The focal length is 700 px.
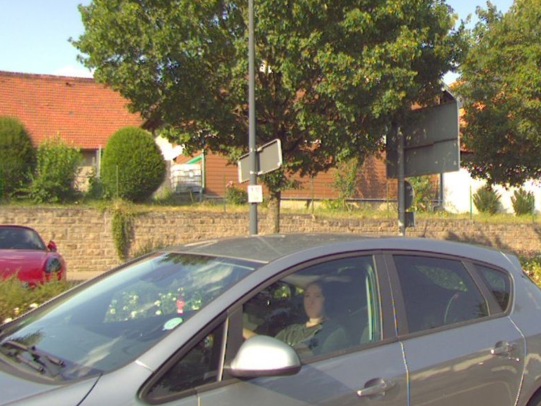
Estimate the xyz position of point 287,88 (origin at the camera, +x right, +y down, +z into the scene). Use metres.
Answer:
(0.36, -2.20, 14.10)

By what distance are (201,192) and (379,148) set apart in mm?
13745

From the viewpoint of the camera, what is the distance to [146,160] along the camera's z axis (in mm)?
23151

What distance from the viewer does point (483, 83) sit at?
18.1 m

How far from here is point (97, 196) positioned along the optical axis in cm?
2354

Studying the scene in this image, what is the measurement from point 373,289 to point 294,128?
438 inches

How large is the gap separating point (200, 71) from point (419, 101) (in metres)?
5.56

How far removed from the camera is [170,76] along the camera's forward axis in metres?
12.5

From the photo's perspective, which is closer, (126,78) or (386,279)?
(386,279)

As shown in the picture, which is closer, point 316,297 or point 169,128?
point 316,297

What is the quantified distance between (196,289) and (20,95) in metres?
41.7

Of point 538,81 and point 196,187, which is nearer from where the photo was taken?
point 538,81

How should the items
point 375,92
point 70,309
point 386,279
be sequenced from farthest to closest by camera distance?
point 375,92
point 70,309
point 386,279

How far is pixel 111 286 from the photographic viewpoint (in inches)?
146

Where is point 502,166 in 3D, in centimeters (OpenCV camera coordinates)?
(651, -99, 1893)

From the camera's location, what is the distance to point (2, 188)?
22.4 meters

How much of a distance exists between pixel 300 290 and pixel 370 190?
25.3 metres

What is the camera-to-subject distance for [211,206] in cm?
2455

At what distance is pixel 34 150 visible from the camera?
22.9 meters

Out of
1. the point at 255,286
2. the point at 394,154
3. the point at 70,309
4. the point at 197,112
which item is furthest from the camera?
the point at 394,154

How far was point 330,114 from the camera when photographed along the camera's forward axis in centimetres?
1485

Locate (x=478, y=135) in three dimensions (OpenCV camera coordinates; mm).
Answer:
(5463, -1719, 17822)

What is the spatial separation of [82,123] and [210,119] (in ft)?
93.8
